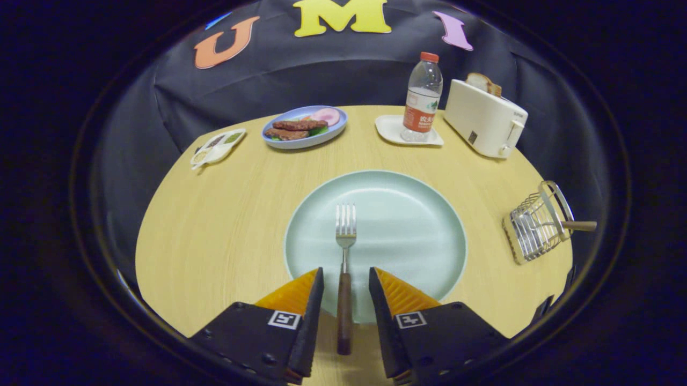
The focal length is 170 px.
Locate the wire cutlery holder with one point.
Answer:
[534,225]

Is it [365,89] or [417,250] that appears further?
[365,89]

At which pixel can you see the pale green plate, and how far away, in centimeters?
[408, 225], 20.3 centimeters

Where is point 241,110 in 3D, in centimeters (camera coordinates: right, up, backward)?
(-42.9, 40.1, -50.7)

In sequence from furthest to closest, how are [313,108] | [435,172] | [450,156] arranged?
[313,108]
[450,156]
[435,172]

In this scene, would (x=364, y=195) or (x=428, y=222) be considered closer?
(x=428, y=222)

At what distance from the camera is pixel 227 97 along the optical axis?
44.1 centimetres

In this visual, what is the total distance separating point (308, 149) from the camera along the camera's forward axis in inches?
12.84

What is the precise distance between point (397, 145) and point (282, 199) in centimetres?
24.7

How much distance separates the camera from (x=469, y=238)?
188mm

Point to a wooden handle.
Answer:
(579, 226)

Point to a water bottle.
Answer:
[422, 99]

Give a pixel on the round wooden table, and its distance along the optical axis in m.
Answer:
(214, 225), 0.214 m

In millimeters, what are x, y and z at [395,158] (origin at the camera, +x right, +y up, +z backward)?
(86, 79, -298)

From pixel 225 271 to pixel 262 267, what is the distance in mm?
65

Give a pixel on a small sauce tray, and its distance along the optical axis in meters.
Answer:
(218, 146), 0.345 meters

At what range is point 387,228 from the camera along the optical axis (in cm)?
20.3

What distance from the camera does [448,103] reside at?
351 mm

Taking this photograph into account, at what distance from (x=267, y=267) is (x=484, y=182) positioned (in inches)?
15.42

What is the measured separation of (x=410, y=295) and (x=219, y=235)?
0.265 metres

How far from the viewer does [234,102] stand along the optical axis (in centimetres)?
46.9

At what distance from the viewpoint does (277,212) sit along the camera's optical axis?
9.11 inches

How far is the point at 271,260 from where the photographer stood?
7.26 inches
